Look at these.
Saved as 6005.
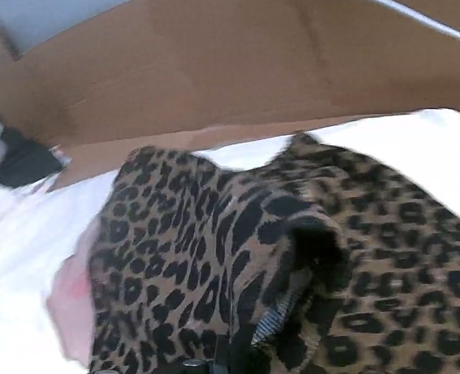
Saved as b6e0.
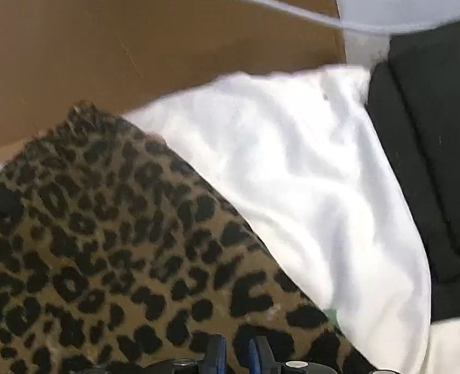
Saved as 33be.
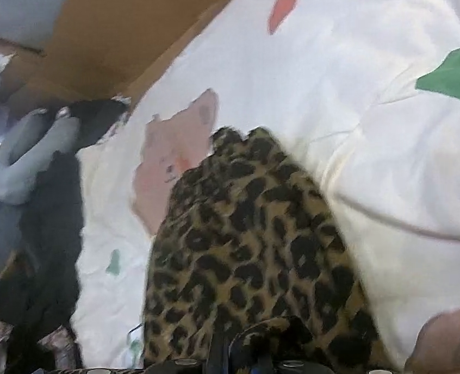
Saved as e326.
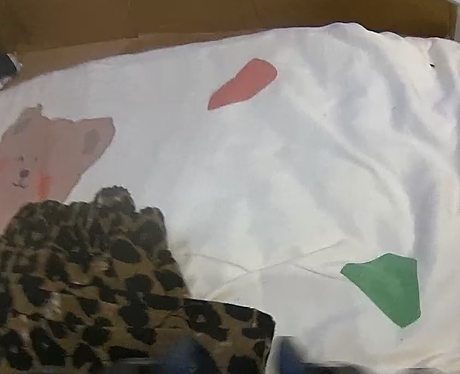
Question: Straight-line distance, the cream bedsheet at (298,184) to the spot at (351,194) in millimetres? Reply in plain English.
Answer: Estimated: 40mm.

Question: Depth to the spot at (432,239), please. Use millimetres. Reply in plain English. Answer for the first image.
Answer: Close to 267mm.

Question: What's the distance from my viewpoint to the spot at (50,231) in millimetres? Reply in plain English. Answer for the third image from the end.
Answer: I'd estimate 297mm.

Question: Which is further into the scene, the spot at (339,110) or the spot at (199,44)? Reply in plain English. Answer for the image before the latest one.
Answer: The farther one is the spot at (199,44).

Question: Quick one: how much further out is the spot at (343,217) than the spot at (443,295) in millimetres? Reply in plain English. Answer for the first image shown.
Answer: Roughly 104mm.

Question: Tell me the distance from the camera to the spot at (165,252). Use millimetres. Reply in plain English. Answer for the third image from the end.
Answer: 247mm.

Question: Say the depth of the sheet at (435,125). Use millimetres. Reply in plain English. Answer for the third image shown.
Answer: Approximately 209mm.

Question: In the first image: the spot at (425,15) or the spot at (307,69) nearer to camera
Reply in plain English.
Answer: That's the spot at (425,15).

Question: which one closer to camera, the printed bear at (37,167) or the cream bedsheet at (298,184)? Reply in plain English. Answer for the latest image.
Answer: The cream bedsheet, I think.

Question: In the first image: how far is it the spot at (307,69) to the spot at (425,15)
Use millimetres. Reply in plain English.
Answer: It's about 156mm.

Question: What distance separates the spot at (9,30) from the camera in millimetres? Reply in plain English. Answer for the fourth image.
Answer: Its depth is about 714mm.

